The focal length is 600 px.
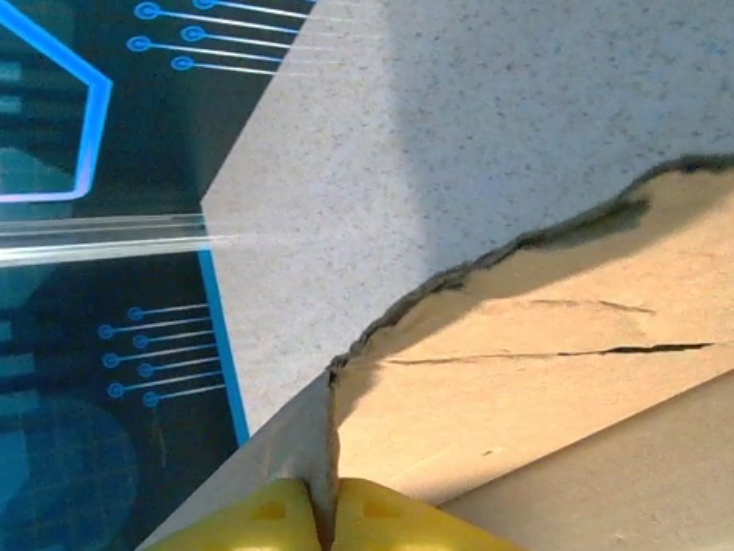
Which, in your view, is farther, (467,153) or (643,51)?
(467,153)

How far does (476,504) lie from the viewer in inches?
11.27

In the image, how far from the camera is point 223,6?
1.481ft

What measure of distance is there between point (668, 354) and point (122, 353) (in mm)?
657

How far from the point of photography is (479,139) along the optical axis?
1.114 feet

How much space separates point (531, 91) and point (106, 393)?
596mm

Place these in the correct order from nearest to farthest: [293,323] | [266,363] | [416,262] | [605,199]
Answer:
[605,199], [416,262], [293,323], [266,363]

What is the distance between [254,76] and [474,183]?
286mm

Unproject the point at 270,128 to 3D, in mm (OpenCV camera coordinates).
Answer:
(-91, -138, 563)

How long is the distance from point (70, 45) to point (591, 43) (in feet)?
1.228

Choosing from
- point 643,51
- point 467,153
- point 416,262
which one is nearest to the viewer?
point 643,51

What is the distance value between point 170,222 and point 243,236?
0.579 ft

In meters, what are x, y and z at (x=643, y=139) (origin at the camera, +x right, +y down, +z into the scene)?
(0.115, -0.056, 0.260)

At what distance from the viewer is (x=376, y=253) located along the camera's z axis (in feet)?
1.425

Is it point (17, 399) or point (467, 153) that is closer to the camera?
point (467, 153)

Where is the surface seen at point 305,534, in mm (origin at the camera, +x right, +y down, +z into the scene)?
(-7, 31, 72)

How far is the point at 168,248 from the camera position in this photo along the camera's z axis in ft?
2.537

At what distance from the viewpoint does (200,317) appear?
784 millimetres

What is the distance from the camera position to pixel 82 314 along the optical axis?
709 millimetres

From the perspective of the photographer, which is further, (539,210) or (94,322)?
(94,322)

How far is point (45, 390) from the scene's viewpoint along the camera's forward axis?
2.167 feet

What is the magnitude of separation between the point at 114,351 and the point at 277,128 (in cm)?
36.1

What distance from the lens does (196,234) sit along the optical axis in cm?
78.5
